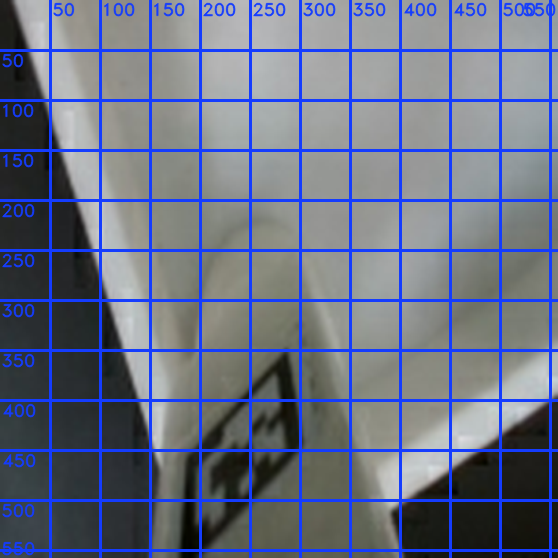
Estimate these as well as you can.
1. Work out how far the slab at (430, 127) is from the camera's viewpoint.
Approx. 14.6 centimetres.
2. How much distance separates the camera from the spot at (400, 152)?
Approx. 14.6 centimetres.
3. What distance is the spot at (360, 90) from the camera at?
Approx. 14.3 centimetres.
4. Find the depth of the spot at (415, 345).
Approx. 15.4 centimetres.
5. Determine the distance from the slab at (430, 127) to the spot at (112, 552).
Approx. 10.5 centimetres.
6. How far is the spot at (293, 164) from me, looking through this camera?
Approx. 14.4 centimetres.
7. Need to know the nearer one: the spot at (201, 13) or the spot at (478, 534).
The spot at (201, 13).
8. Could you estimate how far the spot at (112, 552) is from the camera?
Approx. 15.8 centimetres.
